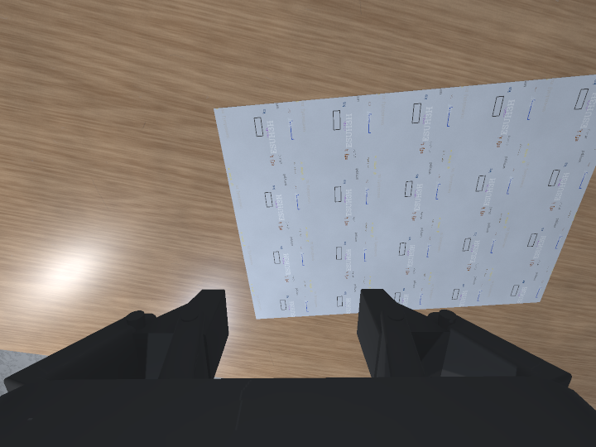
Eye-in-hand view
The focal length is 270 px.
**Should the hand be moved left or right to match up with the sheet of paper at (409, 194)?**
Right.

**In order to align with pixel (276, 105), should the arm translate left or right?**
Left.

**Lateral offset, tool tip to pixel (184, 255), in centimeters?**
Left by 10.4 cm.

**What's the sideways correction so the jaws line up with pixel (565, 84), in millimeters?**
Right by 194 mm.

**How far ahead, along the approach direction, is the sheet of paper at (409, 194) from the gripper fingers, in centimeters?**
About 14.1 cm.

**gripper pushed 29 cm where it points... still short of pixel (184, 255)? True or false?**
False.

